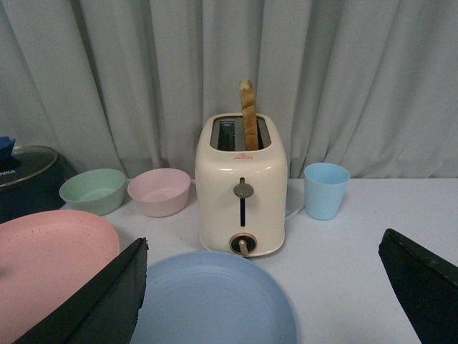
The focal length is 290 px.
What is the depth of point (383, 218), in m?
0.51
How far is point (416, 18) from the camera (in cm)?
44.9
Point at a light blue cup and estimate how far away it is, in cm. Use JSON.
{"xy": [326, 190], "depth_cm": 46.4}
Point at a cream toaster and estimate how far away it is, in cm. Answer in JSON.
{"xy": [242, 194], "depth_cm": 34.1}
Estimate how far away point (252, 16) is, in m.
0.45
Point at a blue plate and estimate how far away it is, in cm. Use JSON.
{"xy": [215, 300], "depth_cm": 36.6}
